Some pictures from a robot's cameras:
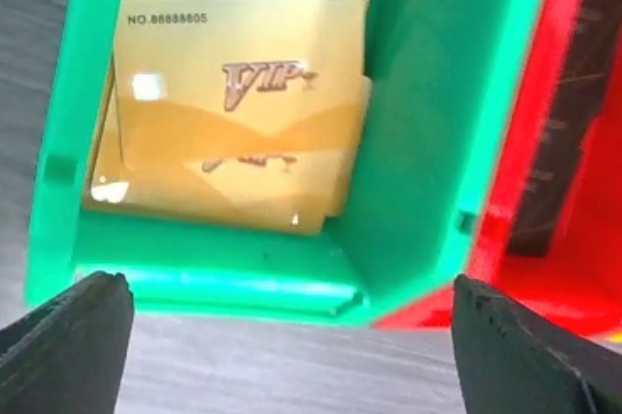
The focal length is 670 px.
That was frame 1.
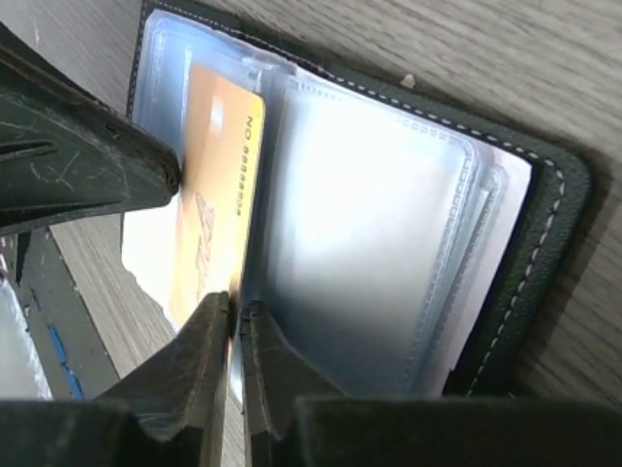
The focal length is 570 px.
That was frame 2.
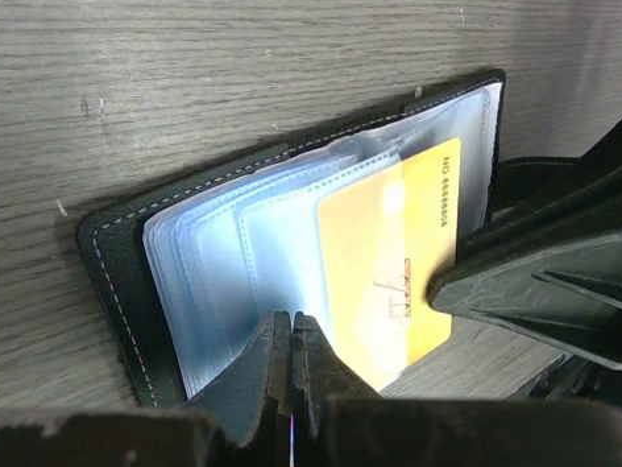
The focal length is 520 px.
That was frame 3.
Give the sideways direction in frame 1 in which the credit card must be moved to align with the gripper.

right

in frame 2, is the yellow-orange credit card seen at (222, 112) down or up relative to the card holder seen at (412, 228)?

up

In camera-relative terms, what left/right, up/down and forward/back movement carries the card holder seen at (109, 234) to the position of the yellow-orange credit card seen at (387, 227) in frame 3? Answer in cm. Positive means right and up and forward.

(+6.8, +0.5, +4.8)

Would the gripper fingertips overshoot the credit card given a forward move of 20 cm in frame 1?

yes

